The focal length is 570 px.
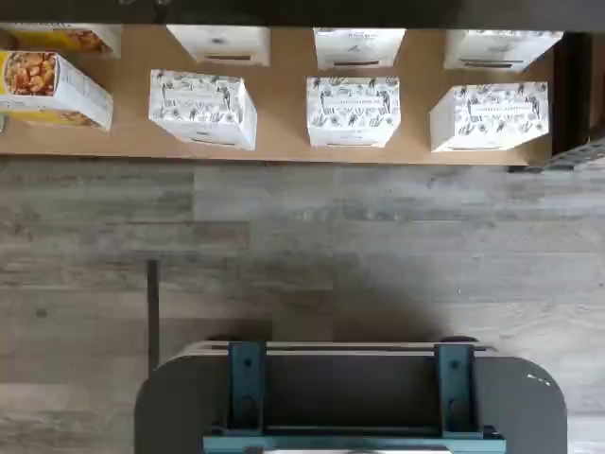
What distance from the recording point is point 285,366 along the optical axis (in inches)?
26.64

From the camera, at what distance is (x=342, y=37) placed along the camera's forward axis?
2.612 feet

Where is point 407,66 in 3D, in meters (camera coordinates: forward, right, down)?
(0.929, 0.158, -0.277)

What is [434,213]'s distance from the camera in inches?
39.01

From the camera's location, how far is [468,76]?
926mm

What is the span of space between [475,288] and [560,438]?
36.2cm

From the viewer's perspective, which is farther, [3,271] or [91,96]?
[3,271]

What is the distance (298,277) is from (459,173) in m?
0.334

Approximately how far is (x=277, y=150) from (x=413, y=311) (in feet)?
1.190

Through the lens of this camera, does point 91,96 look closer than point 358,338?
Yes

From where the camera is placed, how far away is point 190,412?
680 millimetres

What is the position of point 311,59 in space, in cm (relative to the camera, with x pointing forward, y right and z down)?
(92.7, 0.1, -28.9)

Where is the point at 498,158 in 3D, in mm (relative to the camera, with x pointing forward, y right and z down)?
(927, 305, -128)

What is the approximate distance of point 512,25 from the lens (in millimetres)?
337

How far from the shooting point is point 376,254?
99.6 cm

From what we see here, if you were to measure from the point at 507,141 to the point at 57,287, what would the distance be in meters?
0.790

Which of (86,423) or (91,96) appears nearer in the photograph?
(91,96)

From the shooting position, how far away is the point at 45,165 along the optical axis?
101.8cm

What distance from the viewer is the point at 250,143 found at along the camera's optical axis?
87.8cm

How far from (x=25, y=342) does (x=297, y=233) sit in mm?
523

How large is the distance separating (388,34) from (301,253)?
396 millimetres
